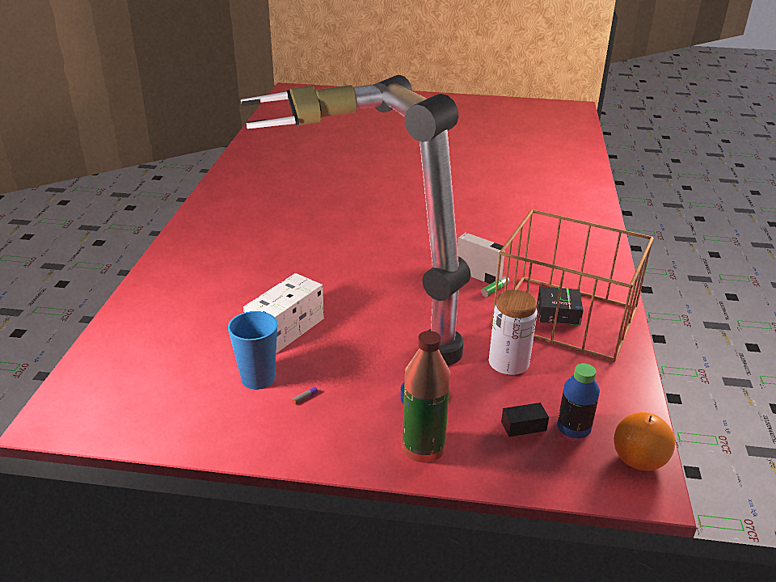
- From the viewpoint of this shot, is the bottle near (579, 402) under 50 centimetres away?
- no
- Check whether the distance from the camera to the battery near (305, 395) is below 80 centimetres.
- no
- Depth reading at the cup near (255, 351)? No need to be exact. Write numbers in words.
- one hundred twenty centimetres
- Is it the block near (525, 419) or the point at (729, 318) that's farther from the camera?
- the point at (729, 318)
